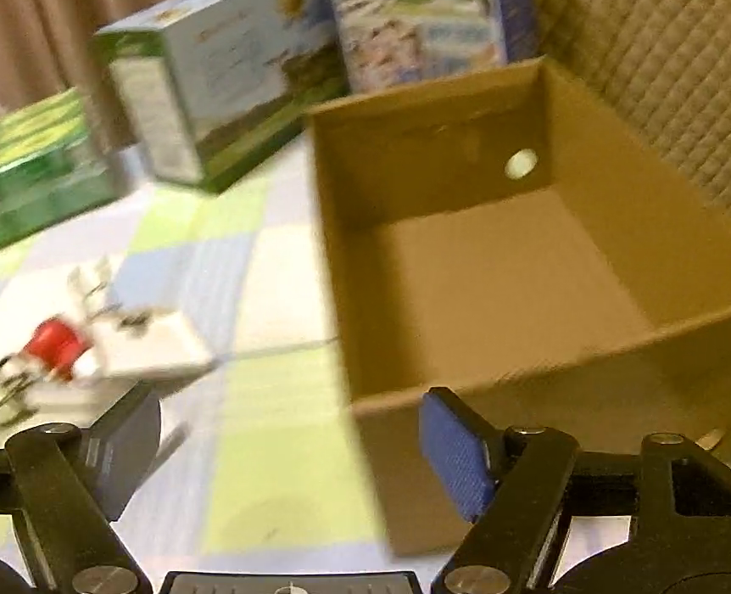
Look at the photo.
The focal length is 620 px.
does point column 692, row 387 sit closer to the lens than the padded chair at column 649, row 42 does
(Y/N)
Y.
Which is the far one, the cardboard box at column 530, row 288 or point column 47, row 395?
It would be the cardboard box at column 530, row 288.
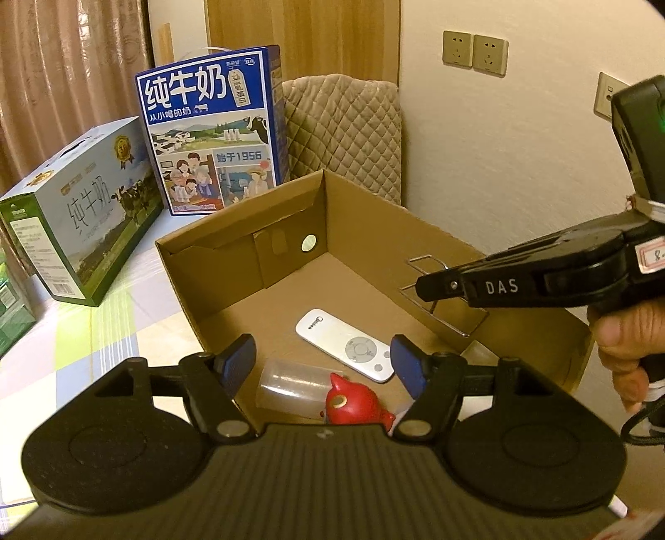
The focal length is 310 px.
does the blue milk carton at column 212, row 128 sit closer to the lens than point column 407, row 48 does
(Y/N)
Y.
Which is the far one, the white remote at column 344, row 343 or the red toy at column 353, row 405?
It would be the white remote.
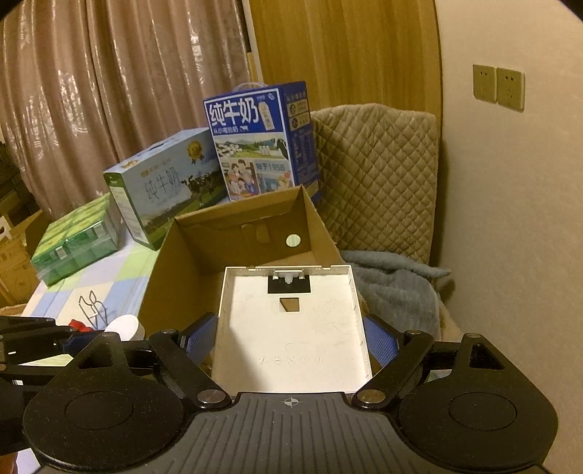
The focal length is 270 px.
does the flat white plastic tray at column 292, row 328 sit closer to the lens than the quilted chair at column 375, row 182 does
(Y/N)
Y.
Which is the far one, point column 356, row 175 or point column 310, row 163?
It would be point column 356, row 175.
